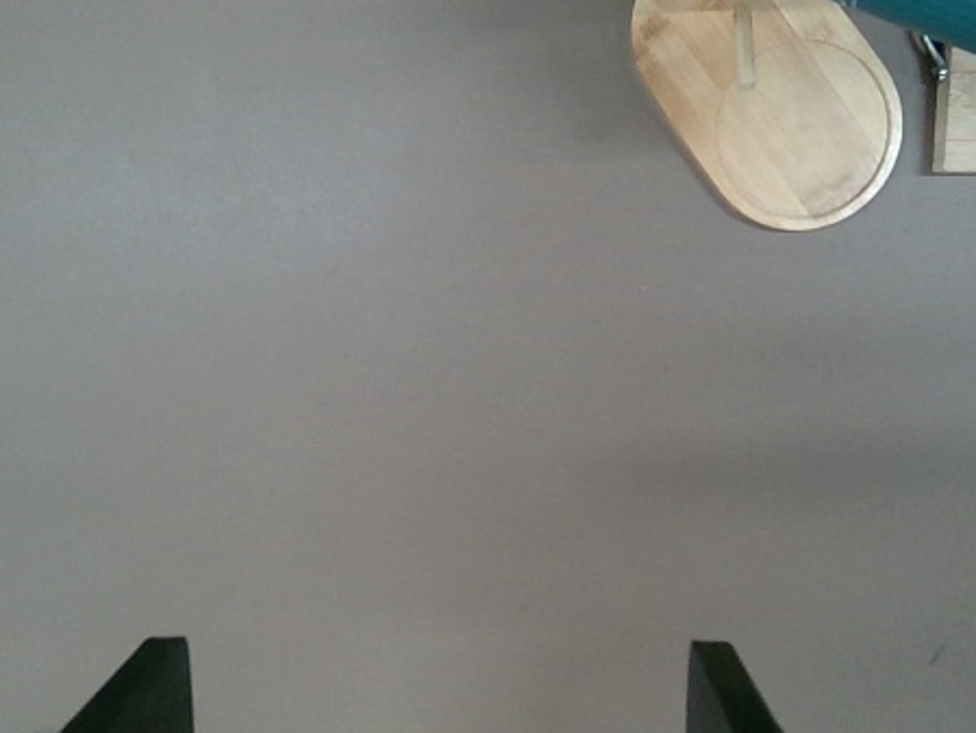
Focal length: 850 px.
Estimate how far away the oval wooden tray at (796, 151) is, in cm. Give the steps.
True span: about 13.7 cm
Edge pixels: (679, 136), (851, 22)
Span in the image = sqrt((851 - 679)^2 + (136 - 22)^2) = 206 px
Depth = focal length * true span / span in the image = 850 * 13.7 / 206 = 56.5 cm
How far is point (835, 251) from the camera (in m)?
0.60
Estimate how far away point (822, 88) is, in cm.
57.1
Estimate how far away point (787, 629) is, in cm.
63.7
